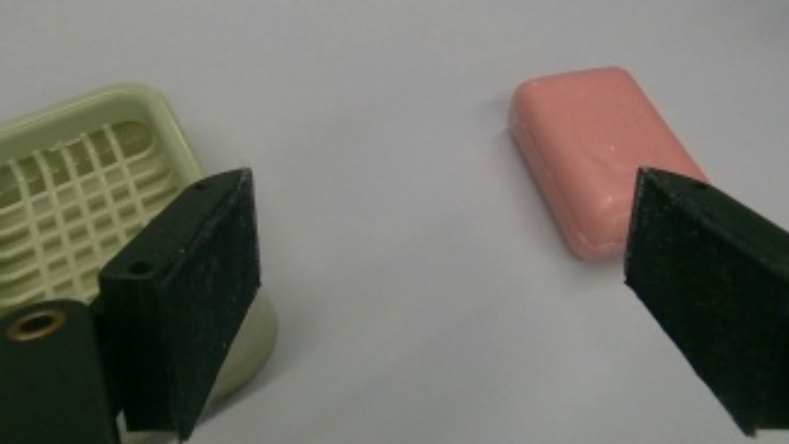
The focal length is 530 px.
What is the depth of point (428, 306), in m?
0.188
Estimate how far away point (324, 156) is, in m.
0.228
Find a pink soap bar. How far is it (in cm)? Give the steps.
Position in the image: (591, 129)
Endpoints: (540, 191), (654, 108)
Apparent size = √((654 - 540)² + (191 - 108)²) = 141 px
Actual size ≈ 5.7 cm
Depth = focal length · actual size / apparent size = 530 · 5.7 / 141 = 21.4 cm
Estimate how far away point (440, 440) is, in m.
0.162
